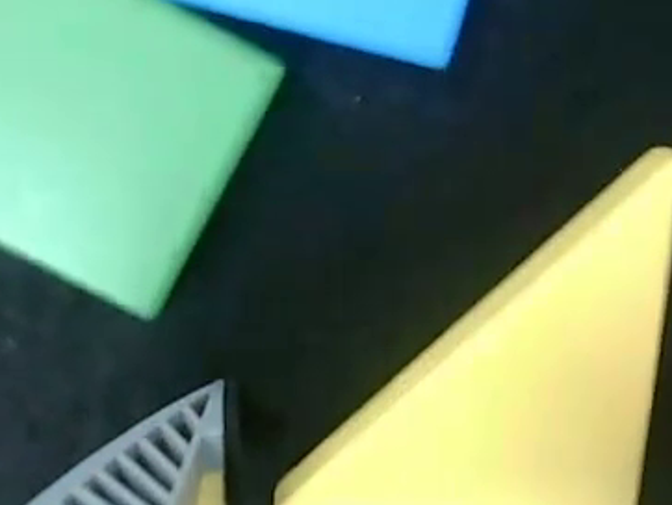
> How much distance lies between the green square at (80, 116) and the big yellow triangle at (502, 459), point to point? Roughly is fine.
0.07m
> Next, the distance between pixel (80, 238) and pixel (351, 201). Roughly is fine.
0.03m
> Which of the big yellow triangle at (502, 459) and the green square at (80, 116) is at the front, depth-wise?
the green square
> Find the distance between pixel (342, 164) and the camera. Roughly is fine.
0.11m
